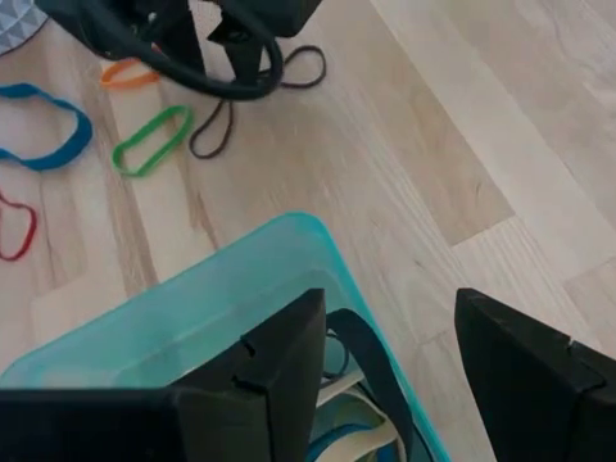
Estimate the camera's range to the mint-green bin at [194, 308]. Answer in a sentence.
The mint-green bin at [194, 308] is at a depth of 0.281 metres.
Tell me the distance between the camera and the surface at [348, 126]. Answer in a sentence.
The distance between the camera and the surface at [348, 126] comes out to 0.304 metres.
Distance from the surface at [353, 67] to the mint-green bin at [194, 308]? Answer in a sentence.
The segment joining the mint-green bin at [194, 308] and the surface at [353, 67] has a length of 0.214 metres.
